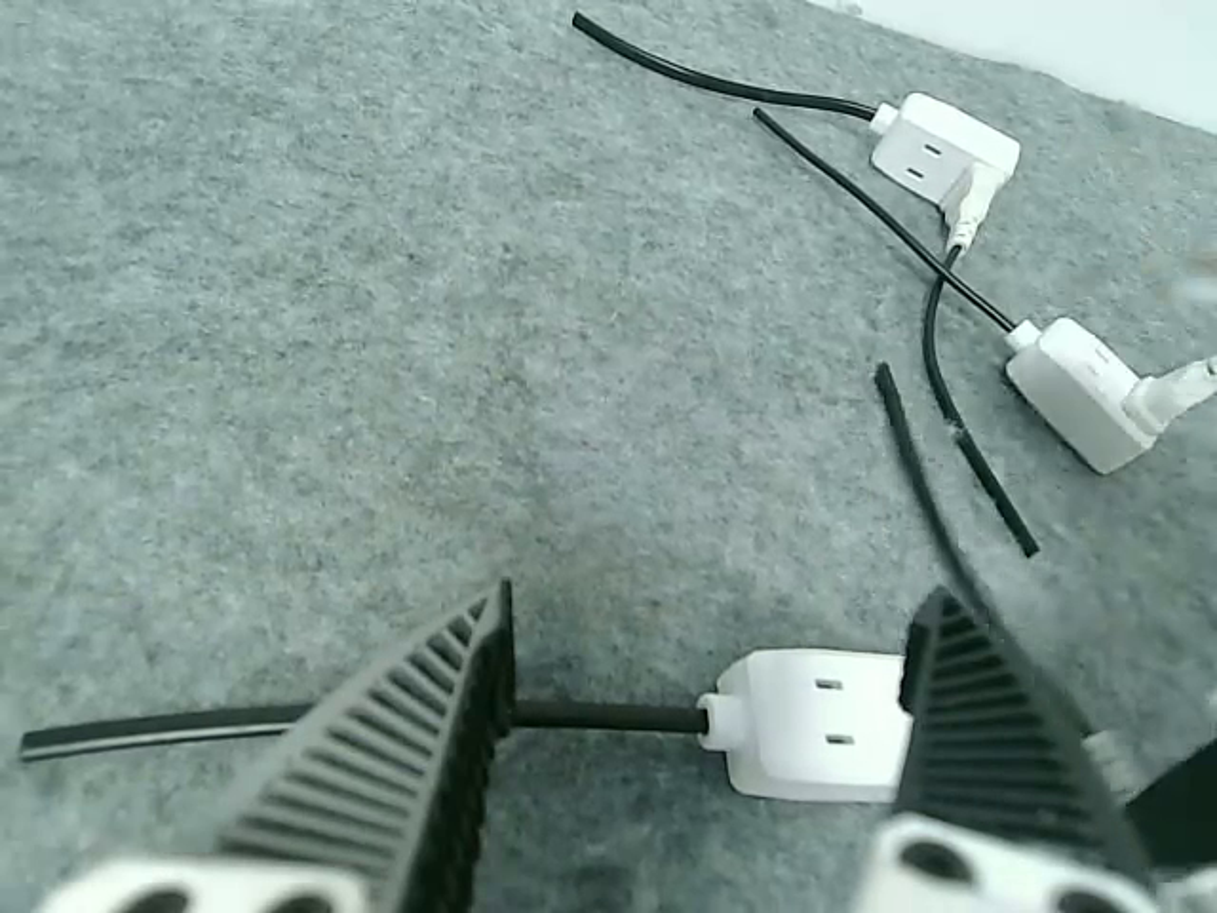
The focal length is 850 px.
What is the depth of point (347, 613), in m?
0.190
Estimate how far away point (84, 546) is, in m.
0.179
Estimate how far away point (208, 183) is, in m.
0.244
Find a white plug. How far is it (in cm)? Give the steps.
Position in the image: (809, 723)
Edge pixels: (801, 800), (806, 650)
Size in the image = √((806 - 801)² + (800 - 650)²) = 150 px
True size ≈ 3.2 cm
Depth = focal length × true size / size in the image = 850 × 3.2 / 150 = 18.1 cm
